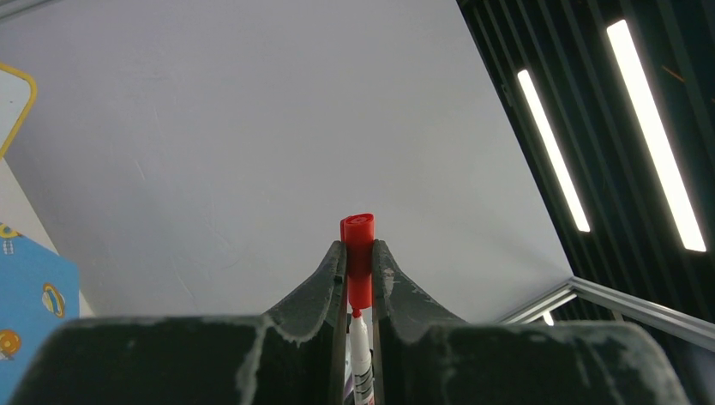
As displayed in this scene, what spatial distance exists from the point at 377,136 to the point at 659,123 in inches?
63.88

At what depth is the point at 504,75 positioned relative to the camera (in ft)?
8.738

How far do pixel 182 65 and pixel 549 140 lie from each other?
240.1cm

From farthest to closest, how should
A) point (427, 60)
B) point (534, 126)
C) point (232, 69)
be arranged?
point (534, 126), point (427, 60), point (232, 69)

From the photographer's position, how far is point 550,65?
2.186m

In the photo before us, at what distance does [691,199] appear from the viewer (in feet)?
5.519

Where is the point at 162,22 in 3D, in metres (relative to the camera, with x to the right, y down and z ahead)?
(-0.390, -0.359, 0.741)

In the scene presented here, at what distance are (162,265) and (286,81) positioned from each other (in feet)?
1.499

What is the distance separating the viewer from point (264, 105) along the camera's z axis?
77.2 cm

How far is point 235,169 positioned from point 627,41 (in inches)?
72.97

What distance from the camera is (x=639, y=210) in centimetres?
201.4

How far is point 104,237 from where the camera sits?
741mm

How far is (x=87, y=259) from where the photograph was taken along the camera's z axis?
2.419ft

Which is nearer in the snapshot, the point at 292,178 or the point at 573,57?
the point at 292,178

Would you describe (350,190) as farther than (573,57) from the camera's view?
No

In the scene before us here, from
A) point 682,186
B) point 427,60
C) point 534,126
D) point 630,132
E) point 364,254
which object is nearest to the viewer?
point 364,254

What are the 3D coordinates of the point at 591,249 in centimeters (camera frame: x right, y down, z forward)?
(165.7, 33.0, 256.8)

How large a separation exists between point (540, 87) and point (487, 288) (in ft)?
6.588

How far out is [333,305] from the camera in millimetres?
87

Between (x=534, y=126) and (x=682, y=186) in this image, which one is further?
(x=534, y=126)

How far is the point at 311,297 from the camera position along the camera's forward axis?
0.090 meters

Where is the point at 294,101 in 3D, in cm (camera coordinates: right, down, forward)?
(-13.2, -21.1, 78.0)

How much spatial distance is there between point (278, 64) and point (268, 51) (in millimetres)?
33
